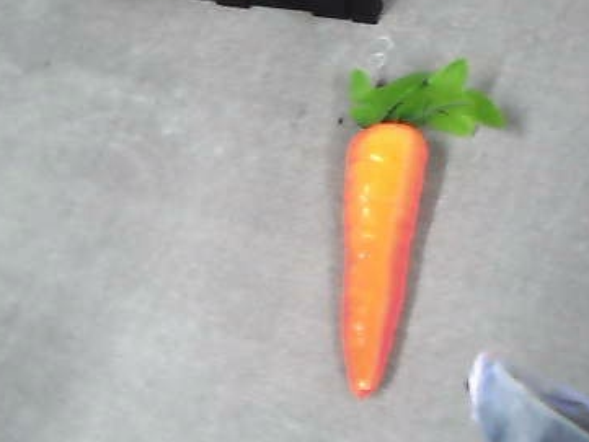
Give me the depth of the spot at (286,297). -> Estimated at 0.396 metres.
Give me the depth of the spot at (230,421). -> Estimated at 0.374 metres.
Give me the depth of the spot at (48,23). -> Estimated at 0.518 metres.
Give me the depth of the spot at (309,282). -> Estimated at 0.397 metres.
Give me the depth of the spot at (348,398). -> Estimated at 0.368 metres.
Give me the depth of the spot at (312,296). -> Estimated at 0.394 metres.
